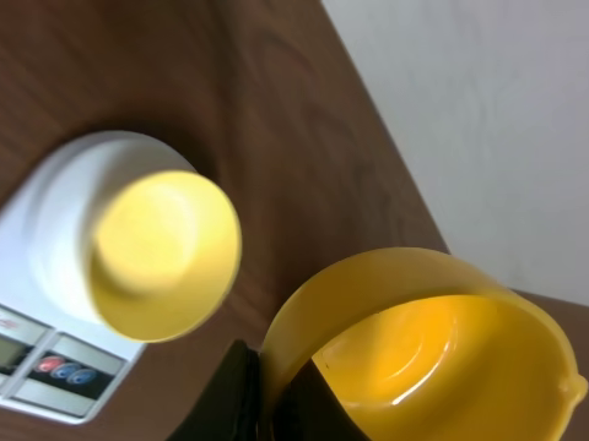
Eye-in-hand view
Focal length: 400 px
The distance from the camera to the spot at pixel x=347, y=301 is 0.08 metres.
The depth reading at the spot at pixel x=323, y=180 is 0.51 metres.
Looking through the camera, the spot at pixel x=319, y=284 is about 0.09 metres away.
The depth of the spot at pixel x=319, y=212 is 0.52 metres.
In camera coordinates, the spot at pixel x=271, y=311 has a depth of 0.48 metres.
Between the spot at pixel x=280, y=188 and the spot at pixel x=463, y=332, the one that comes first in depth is the spot at pixel x=463, y=332.
